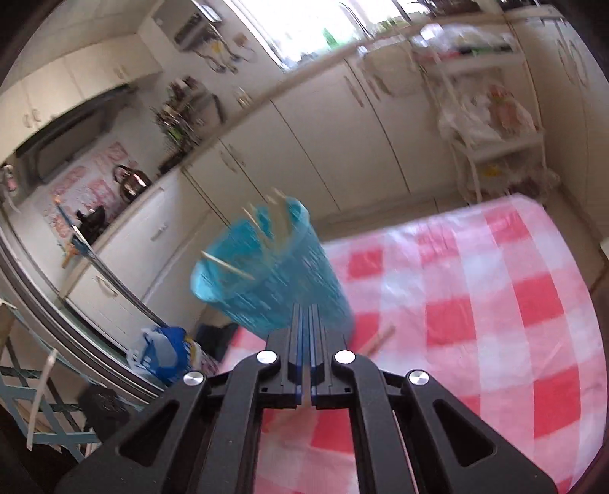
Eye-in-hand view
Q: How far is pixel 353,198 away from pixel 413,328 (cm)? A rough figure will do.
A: ~97 cm
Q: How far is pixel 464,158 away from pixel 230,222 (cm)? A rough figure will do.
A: ~138 cm
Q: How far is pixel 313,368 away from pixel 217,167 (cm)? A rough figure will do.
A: ~133 cm
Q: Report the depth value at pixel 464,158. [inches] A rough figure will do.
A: ~27 in
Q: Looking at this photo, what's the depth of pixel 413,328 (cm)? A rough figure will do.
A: ~23 cm
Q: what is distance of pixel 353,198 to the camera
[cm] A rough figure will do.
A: ~112 cm
